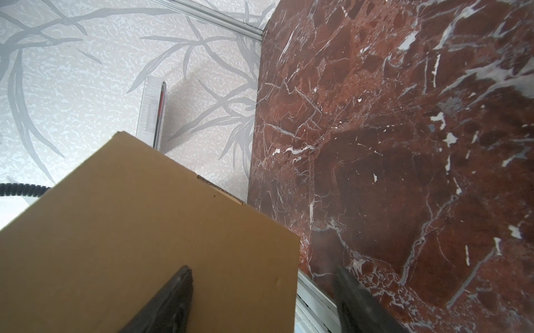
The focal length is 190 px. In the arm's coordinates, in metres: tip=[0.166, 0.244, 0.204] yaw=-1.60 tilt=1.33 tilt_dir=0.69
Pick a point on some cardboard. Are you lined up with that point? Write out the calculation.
Cardboard: pixel (130, 220)
Going straight down, the gripper lands at: (470, 260)
Gap right in the picture ≈ -0.014 m
Gap up in the picture ≈ 0.025 m
Picture right, in the arm's axes = (cos(yaw), sin(yaw)) = (cos(-1.60), sin(-1.60)) = (-0.029, -1.000)
Picture up, in the arm's axes = (-sin(yaw), cos(yaw)) = (1.000, -0.029)
Move = gap right × picture right + gap up × picture up = -0.014 × (-0.029, -1.000) + 0.025 × (1.000, -0.029) = (0.025, 0.013) m
Goal = tip + move = (0.166, 0.244) + (0.025, 0.013) = (0.191, 0.257) m
Distance to move = √(0.025² + 0.013²) = 0.028 m
Lined up (within 0.02 m)? 0.028 ≥ 0.02, so no
